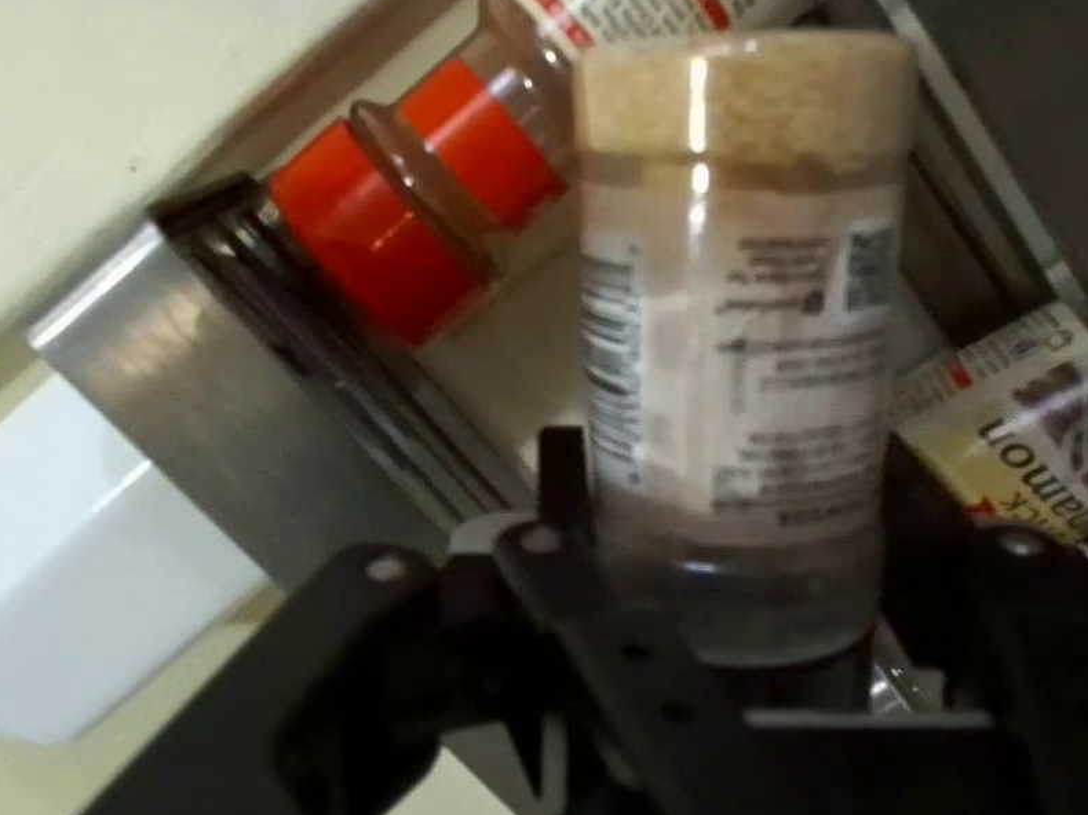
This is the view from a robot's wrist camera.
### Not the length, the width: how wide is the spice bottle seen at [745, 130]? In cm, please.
3.9

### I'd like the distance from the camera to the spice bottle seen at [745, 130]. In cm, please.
11.7

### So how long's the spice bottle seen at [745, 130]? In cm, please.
8.0

